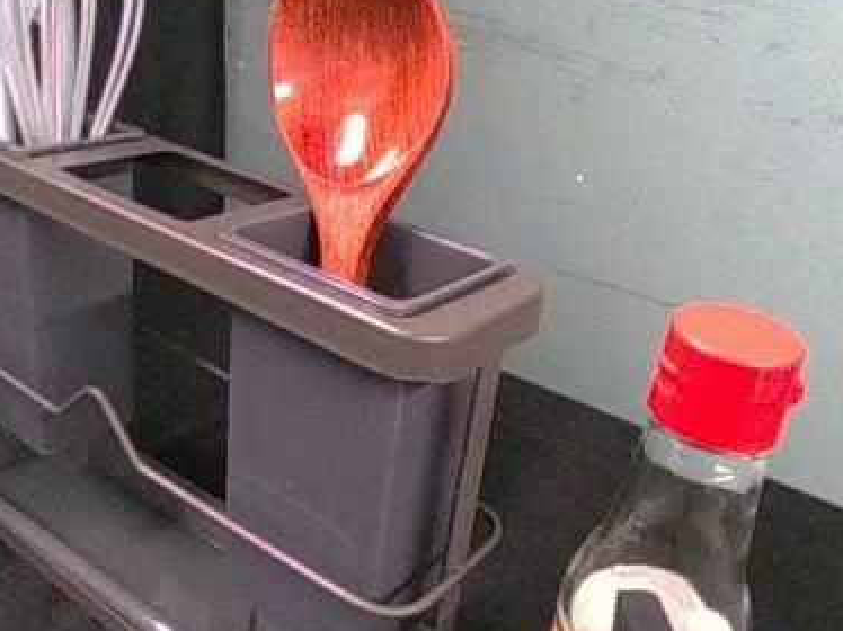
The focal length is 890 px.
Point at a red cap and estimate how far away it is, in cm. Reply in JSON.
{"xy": [724, 390], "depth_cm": 18.3}
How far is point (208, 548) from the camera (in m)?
0.353
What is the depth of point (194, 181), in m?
0.297
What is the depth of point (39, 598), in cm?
32.9
